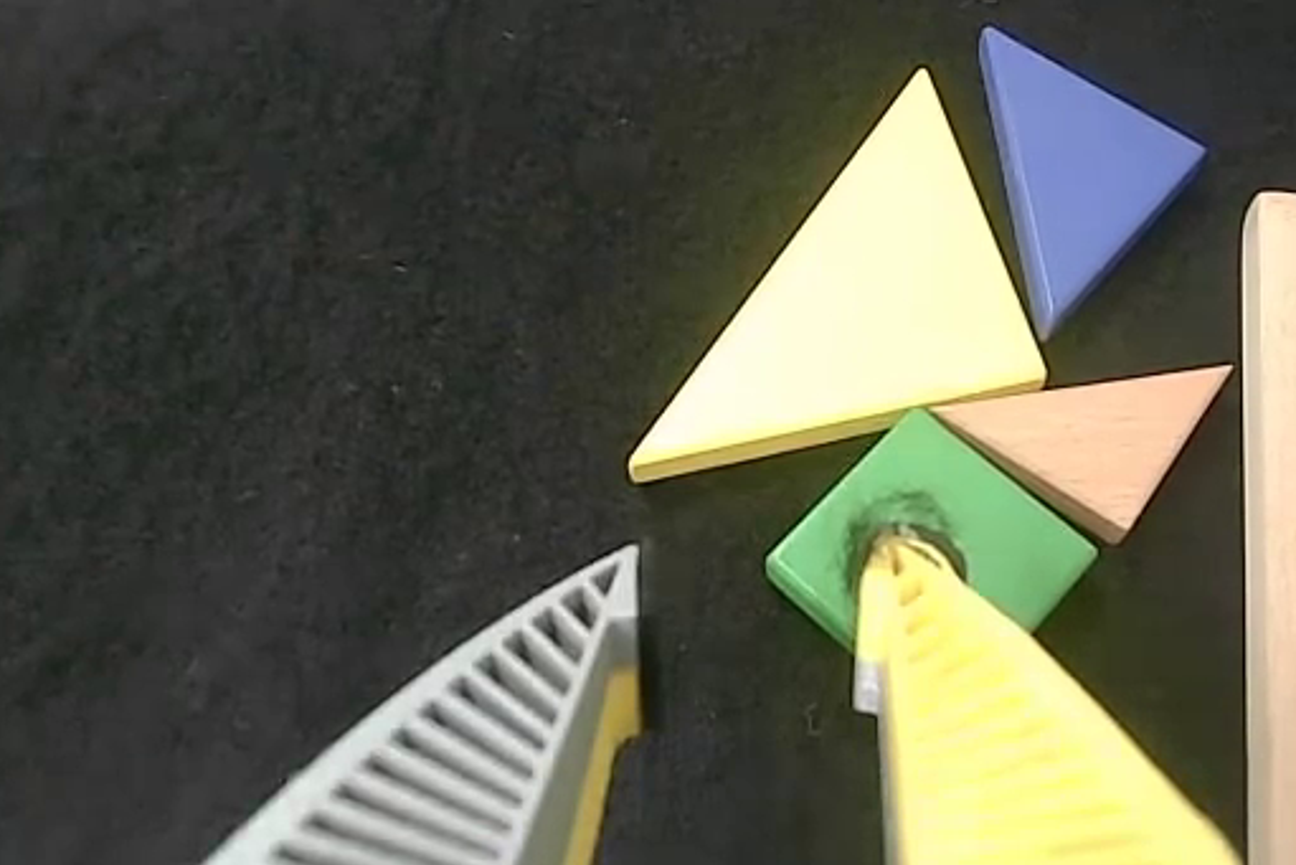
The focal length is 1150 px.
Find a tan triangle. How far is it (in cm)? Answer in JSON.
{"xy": [1096, 445], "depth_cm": 17.7}
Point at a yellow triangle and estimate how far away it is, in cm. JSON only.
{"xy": [861, 305], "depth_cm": 18.9}
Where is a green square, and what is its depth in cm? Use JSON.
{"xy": [977, 508], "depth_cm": 17.0}
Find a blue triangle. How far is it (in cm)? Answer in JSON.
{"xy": [1079, 166], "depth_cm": 20.0}
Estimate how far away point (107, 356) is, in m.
0.202
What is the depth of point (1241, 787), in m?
0.160
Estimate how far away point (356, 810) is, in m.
0.089
